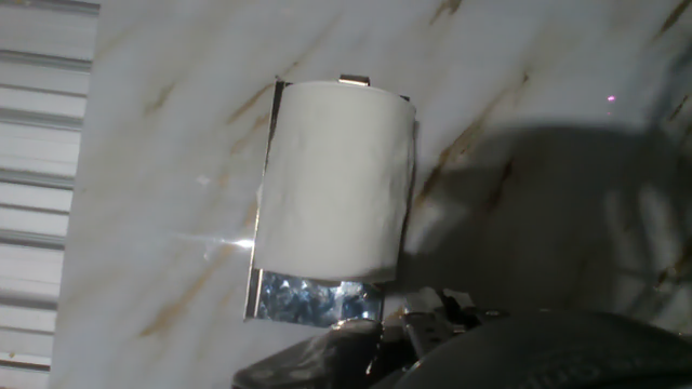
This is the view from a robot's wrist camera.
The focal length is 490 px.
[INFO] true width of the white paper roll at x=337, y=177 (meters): 0.084
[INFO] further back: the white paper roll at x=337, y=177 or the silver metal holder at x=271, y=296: silver metal holder
